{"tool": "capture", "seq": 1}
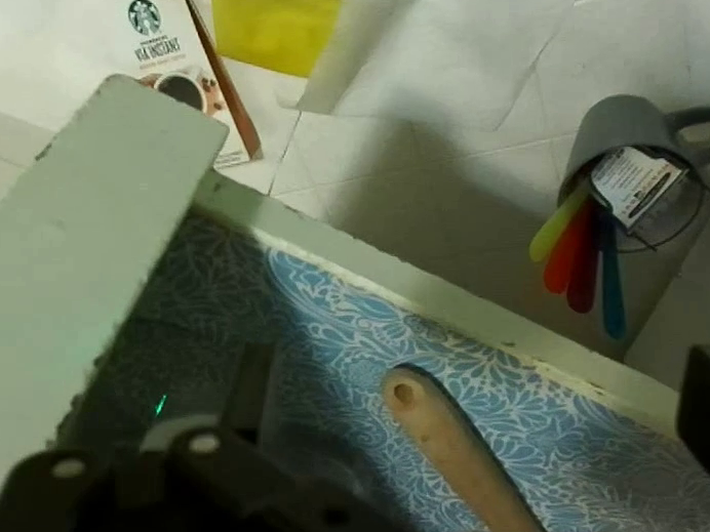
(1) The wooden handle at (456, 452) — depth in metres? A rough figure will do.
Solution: 0.32
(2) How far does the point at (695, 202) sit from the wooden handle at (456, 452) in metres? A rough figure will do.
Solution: 0.32
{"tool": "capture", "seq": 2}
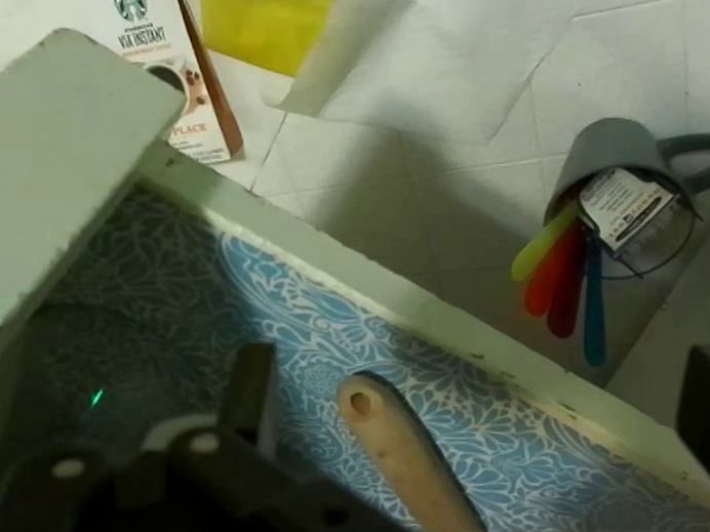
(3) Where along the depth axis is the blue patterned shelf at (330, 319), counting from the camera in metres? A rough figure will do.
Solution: 0.27
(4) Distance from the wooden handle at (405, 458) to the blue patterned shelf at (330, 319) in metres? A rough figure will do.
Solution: 0.06
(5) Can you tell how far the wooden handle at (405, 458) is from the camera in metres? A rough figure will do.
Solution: 0.29
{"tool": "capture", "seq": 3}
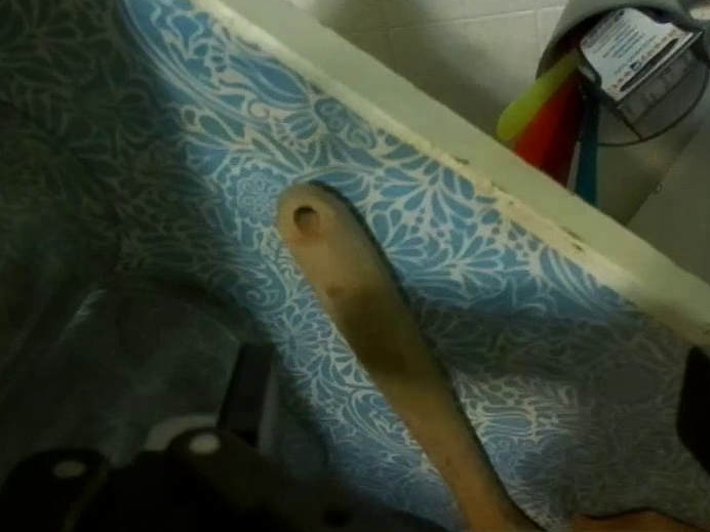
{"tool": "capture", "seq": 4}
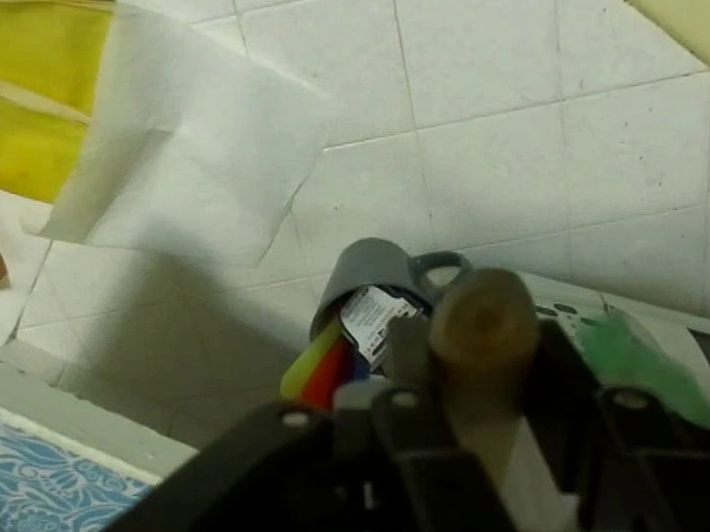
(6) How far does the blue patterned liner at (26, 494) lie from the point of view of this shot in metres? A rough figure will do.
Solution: 0.26
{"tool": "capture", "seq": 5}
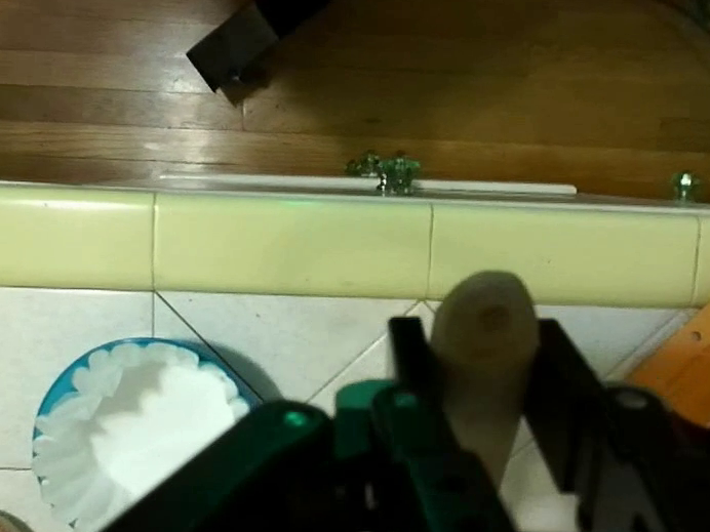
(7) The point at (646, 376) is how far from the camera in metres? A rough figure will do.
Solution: 0.44
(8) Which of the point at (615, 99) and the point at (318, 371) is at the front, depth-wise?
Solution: point at (318, 371)
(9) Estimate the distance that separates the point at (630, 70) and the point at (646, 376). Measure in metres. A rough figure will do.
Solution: 1.03
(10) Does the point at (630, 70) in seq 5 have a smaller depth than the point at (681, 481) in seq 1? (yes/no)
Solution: no
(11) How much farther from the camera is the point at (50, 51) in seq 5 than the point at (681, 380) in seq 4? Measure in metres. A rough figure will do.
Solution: 0.79
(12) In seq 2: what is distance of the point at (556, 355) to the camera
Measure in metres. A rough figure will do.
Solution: 0.74
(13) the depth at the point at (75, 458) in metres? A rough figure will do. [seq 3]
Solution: 0.11
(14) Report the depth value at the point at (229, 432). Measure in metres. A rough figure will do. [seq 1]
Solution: 0.12
